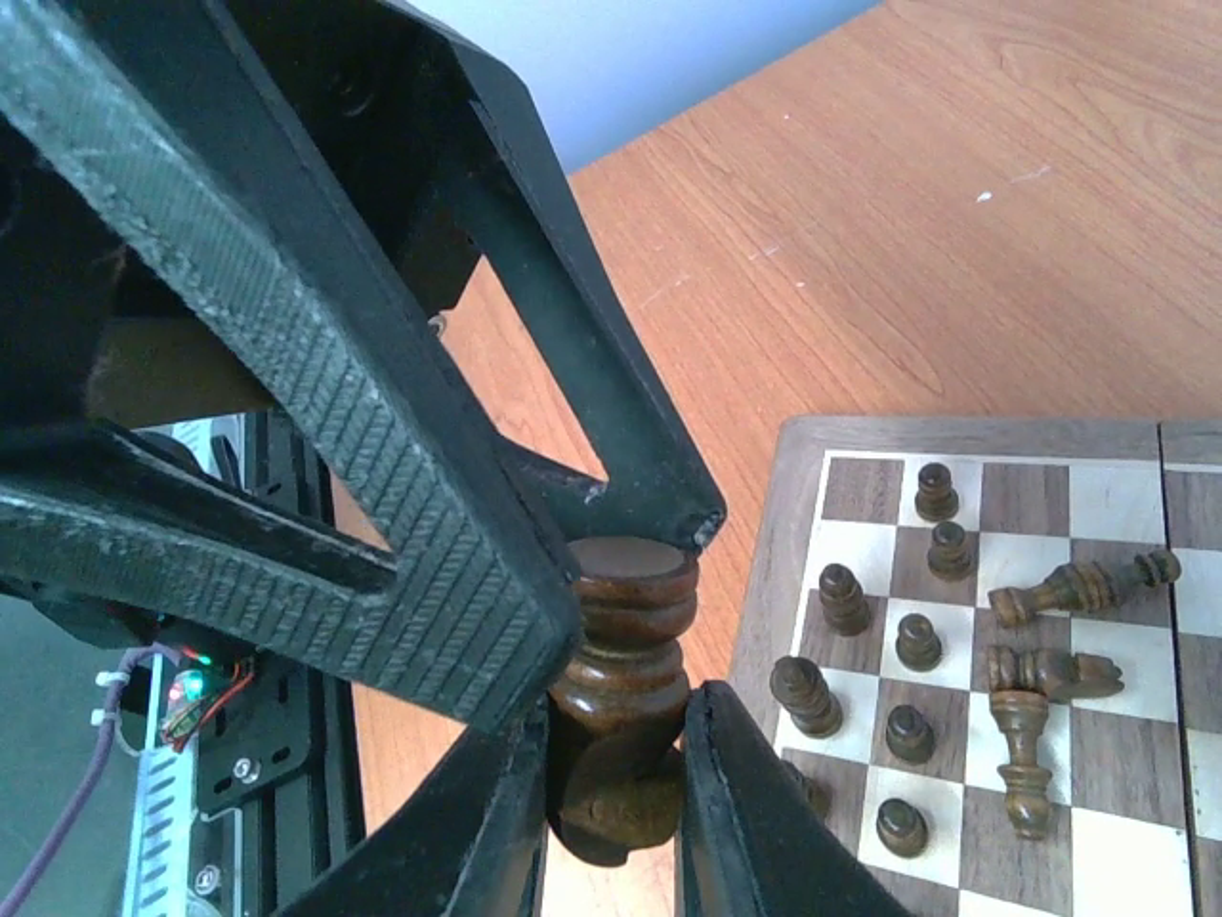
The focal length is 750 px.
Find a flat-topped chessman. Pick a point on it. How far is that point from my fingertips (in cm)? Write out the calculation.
Where the fingertips would meet: at (621, 709), depth: about 9.6 cm
Flat-topped chessman: at (1075, 587), depth: about 24.4 cm
Ahead = object depth - fingertip depth = 24.4 - 9.6 = 14.8 cm
Right of the fingertips: about 15.2 cm
Down from the fingertips: about 1.1 cm
Distance = sqrt(ahead^2 + right^2 + down^2) = sqrt(14.8^2 + 15.2^2 + 1.1^2) = 21.2 cm
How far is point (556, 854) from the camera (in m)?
0.300
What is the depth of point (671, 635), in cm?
8.2
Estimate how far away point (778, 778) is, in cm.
6.5
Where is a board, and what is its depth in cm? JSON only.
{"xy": [1054, 491], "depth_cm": 27.9}
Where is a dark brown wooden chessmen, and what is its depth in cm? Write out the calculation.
Location: (799, 688)
Opposite edges: (785, 710), (825, 683)
Apparent span = sqrt((825 - 785)^2 + (710 - 683)^2) = 48 px
Actual span: about 1.5 cm
Distance from the camera = focal length * actual span / apparent span = 750 * 1.5 / 48 = 23.4 cm
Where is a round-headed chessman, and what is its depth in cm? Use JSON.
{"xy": [936, 491], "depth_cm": 27.5}
